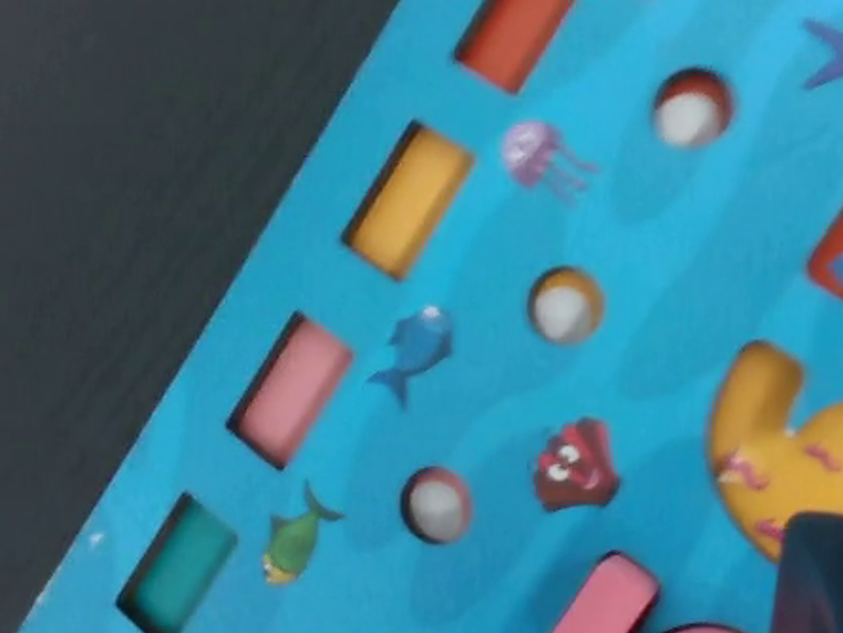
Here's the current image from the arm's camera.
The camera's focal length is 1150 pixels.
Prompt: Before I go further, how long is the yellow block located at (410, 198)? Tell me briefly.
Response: Best guess, 23 mm.

